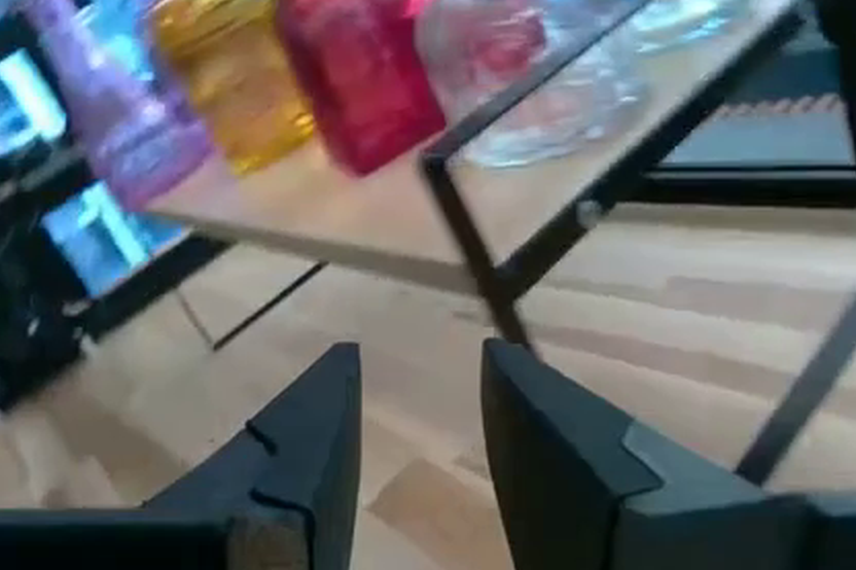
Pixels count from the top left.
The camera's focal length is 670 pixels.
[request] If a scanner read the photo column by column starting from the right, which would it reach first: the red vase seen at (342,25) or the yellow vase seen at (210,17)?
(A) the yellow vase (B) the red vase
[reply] (B) the red vase
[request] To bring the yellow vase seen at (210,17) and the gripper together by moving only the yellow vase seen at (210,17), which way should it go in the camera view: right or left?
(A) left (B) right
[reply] (B) right
